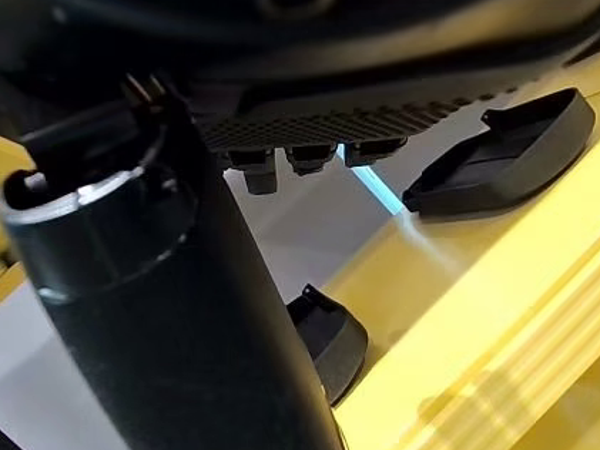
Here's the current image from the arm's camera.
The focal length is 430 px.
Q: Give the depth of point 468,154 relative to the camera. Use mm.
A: 587 mm
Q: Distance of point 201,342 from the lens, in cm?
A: 6.3 cm
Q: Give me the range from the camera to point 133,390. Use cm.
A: 6.3 cm
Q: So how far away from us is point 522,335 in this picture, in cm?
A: 28.6 cm
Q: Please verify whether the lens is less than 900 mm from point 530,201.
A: yes
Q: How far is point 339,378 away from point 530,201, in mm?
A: 237 mm
